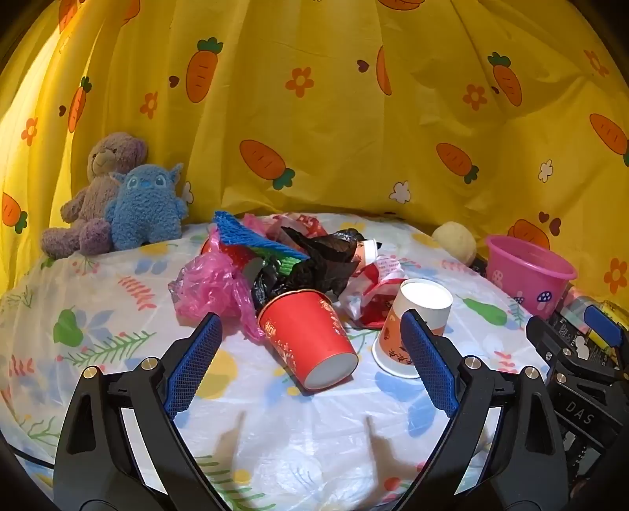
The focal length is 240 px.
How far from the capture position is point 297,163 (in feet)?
1.903

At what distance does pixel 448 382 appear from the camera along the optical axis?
6.2 cm

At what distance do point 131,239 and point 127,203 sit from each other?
76 millimetres

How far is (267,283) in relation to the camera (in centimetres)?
28.6

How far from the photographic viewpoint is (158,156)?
487mm

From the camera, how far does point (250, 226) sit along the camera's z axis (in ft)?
1.497

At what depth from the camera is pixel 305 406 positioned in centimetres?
17.2

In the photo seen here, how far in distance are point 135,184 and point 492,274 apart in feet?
2.511

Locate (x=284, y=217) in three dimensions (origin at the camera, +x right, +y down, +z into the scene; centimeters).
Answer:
(-4.4, -5.4, 38.0)

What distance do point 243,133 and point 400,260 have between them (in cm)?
46.5

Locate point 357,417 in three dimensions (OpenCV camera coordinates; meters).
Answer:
(0.039, 0.139, 0.162)

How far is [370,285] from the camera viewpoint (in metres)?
0.262

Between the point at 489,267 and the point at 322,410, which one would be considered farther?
the point at 489,267

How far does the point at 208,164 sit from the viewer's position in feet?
1.534

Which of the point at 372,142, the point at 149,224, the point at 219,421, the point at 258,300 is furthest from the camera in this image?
the point at 372,142

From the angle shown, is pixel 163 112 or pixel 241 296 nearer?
pixel 241 296

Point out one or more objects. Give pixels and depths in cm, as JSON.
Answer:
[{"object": "table", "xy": [117, 314], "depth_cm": 23.6}, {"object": "red cup", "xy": [310, 337], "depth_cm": 18.5}]

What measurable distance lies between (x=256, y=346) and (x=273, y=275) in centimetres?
8.7
